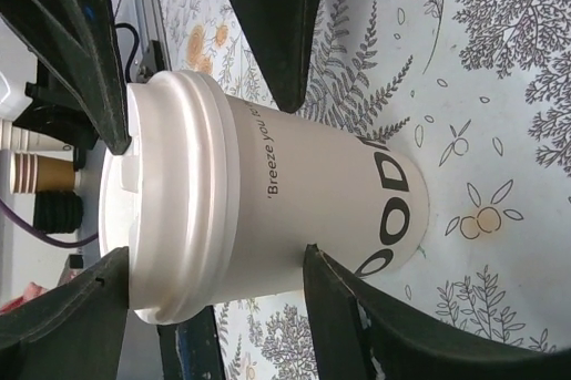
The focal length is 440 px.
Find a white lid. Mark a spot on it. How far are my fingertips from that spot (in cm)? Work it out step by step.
Where the fingertips would meet: pixel (220, 259), depth ≈ 14.9 cm
White lid: pixel (169, 206), depth ≈ 12.3 cm
Ahead = object depth - fingertip depth = 12.3 - 14.9 = -2.6 cm
Right of the fingertips ≈ -1.4 cm
Down from the fingertips ≈ -1.8 cm
Straight-line distance = sqrt(ahead^2 + right^2 + down^2) = sqrt((-2.6)^2 + (-1.4)^2 + (-1.8)^2) = 3.5 cm
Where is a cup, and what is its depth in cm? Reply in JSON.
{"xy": [217, 197], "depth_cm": 12.3}
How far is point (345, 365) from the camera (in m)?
0.10
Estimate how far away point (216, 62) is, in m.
0.37
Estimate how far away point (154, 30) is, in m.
0.53
